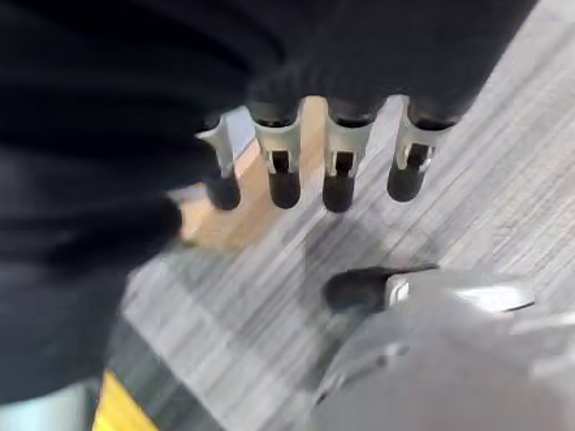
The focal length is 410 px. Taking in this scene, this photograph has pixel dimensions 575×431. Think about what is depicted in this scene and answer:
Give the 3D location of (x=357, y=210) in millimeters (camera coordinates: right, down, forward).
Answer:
(105, -7, 613)

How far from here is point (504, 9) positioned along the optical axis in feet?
0.230

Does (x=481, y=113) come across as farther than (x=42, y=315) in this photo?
Yes

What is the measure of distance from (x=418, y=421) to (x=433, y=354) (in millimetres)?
58

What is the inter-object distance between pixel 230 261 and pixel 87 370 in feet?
1.800

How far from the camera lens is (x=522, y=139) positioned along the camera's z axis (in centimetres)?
58.1

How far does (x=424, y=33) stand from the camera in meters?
0.074

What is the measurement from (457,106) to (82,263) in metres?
0.091

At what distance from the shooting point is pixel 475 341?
218 mm

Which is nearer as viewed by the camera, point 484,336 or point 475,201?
point 484,336

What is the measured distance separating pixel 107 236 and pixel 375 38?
0.058m

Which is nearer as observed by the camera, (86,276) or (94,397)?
(86,276)

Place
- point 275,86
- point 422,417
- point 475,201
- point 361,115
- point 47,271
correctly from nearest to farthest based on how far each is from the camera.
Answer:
point 47,271
point 275,86
point 361,115
point 422,417
point 475,201

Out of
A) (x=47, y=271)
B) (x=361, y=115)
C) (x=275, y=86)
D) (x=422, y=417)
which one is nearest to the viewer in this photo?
(x=47, y=271)

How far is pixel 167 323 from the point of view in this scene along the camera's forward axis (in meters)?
0.641

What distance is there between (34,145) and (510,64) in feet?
2.231

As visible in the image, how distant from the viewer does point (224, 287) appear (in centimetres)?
63.7

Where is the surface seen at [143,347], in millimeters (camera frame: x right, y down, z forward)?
(-216, 199, 625)

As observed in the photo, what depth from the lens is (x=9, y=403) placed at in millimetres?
86

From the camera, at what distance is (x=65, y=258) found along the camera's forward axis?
6.3cm

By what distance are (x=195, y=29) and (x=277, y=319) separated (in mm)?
590

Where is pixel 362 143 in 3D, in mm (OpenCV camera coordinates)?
(27, -26, 147)

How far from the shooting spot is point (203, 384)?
62.0 cm
